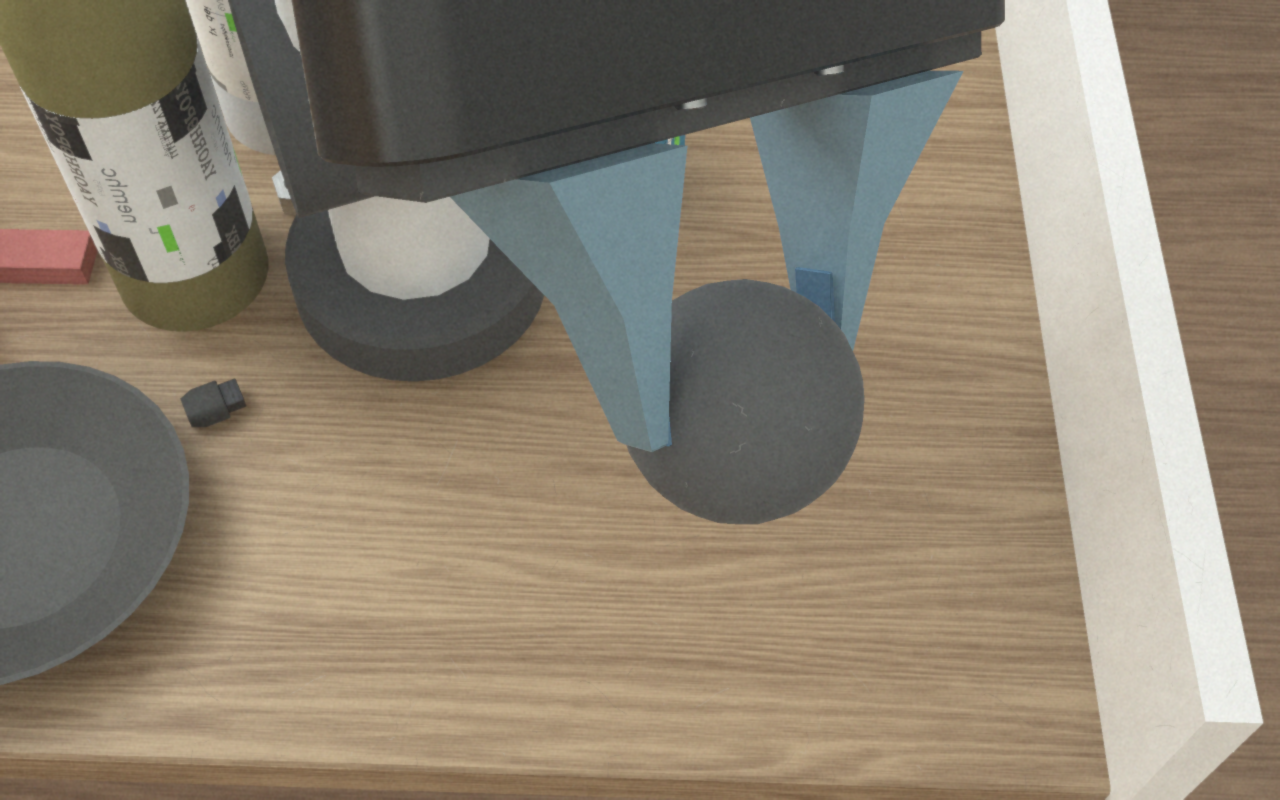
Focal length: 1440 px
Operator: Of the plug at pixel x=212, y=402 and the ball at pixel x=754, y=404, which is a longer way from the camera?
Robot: plug
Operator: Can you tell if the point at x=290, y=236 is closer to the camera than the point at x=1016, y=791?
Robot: No.
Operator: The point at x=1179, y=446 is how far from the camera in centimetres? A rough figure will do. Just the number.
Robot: 56
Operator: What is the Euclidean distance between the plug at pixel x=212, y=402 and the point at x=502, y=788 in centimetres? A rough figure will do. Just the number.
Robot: 23
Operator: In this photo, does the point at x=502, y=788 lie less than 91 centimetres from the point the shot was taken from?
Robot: Yes.
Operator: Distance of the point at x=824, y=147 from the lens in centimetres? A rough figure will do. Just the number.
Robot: 26
